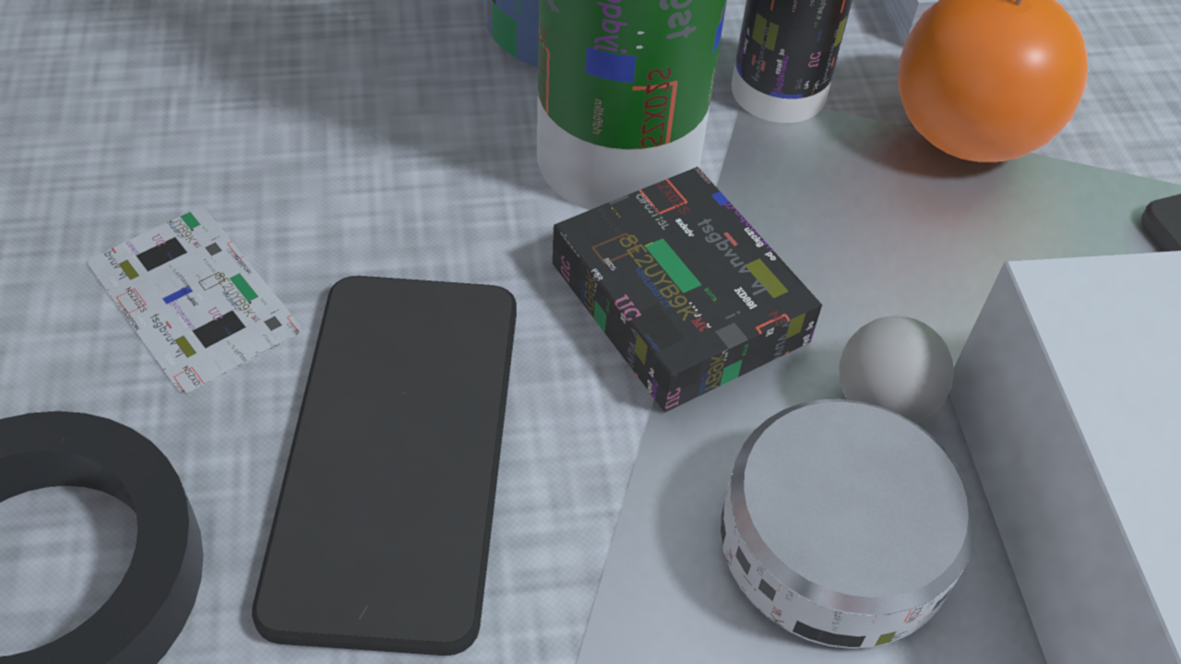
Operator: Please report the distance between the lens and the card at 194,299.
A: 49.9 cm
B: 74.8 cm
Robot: A
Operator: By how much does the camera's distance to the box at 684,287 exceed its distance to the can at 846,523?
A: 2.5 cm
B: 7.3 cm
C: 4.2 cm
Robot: B
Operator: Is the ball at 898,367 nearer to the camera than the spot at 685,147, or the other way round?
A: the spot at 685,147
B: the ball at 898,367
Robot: B
